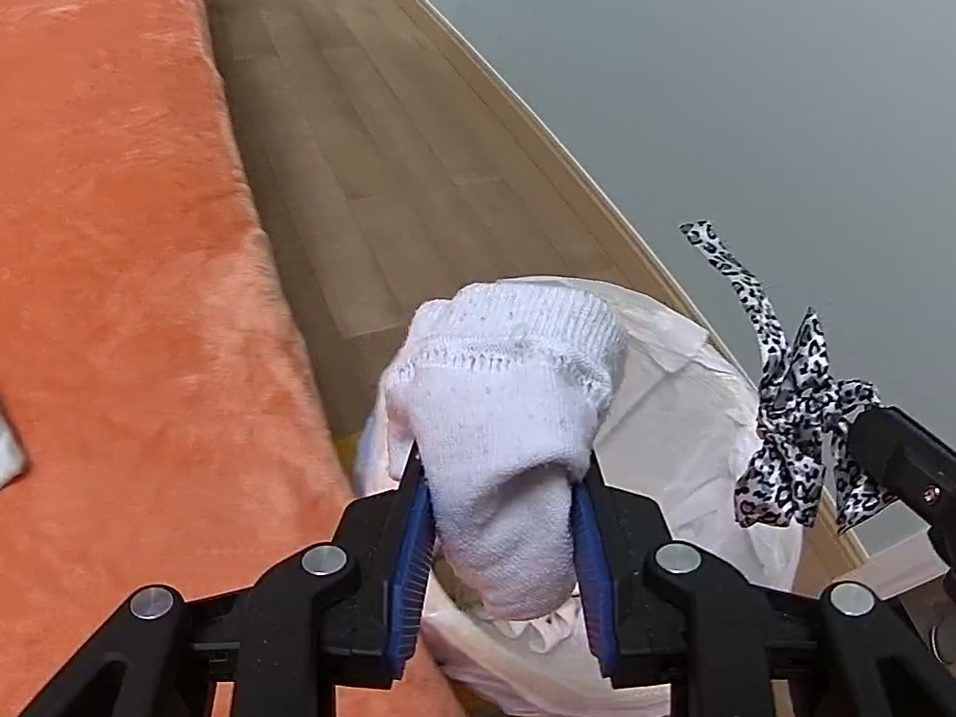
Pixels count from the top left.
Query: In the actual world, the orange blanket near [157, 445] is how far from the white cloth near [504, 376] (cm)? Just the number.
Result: 23.5
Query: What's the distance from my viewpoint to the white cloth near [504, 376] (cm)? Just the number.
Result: 10.5
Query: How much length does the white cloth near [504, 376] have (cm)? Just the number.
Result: 6.0
